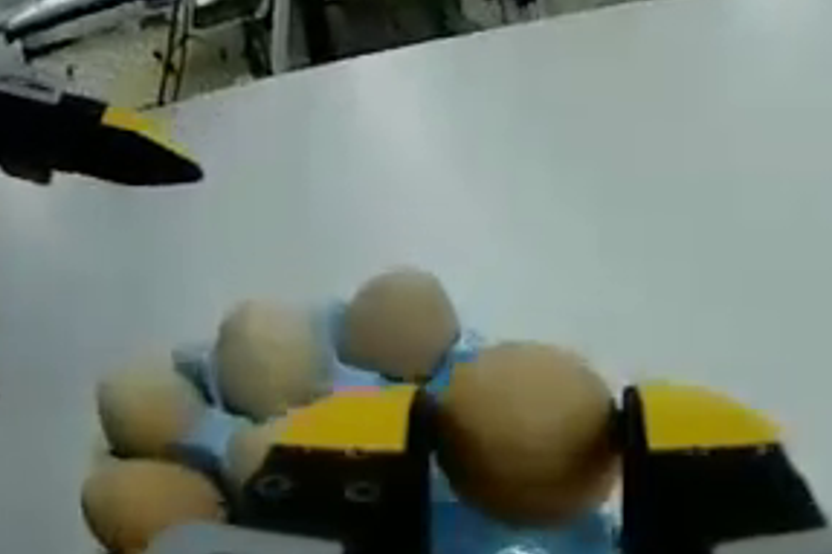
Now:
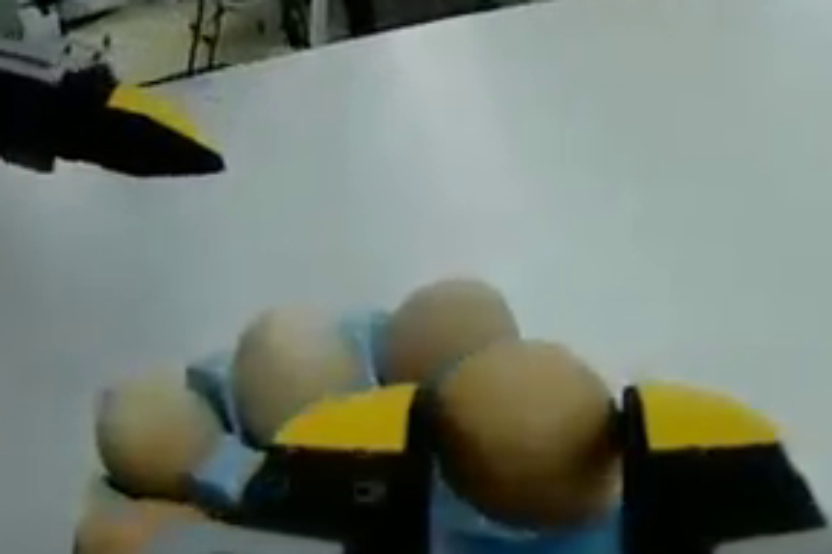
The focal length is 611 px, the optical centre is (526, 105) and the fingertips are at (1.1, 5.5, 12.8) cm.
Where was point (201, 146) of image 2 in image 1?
[184, 159]
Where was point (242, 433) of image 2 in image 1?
[222, 405]
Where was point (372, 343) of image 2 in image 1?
[331, 326]
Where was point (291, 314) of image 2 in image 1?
[266, 306]
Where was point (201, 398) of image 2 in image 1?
[187, 381]
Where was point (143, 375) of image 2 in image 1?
[135, 362]
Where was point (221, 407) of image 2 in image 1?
[205, 387]
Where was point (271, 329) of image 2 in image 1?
[248, 319]
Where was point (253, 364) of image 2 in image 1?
[233, 350]
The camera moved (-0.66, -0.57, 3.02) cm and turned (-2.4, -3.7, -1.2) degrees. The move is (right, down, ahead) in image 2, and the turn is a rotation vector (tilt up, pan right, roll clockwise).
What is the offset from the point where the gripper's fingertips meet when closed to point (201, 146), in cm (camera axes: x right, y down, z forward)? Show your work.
Match in image 1: (184, 159)
Lens distortion: too large to triangulate
Estimated depth ≈ 18.5 cm
Right of the camera ≈ -11.0 cm
Down from the camera ≈ 1.4 cm
Offset = (right, down, depth) - fingertips = (-11.0, 1.4, 18.5) - (1.1, 5.5, 12.8) = (-12.1, -4.1, 5.7) cm
Between the fingers? no
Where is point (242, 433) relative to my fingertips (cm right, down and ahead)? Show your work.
Match in image 1: (222, 405)
Lens distortion: noticeable, but triangulation still works here
Corrected for the turn = (222, 405) rotated by (2.4, 3.7, 1.2) degrees = (269, 360)
Parallax in y = 360 - 433 = -73 px
Pixels from centre = 360 - 105 = 255 px
Depth = (focal length × move down - pixels from centre × move ahead) / parallax = (611 × (-0.57) - 255 × 3.02) / (-73) = (-348.27 - 770.1) / (-73) = -1118.37 / (-73) = 15.3 cm
Right of the camera ≈ -8.7 cm
Down from the camera ≈ 10.1 cm
Offset = (right, down, depth) - fingertips = (-8.7, 10.1, 15.3) - (1.1, 5.5, 12.8) = (-9.8, 4.6, 2.5) cm
Between the fingers? no
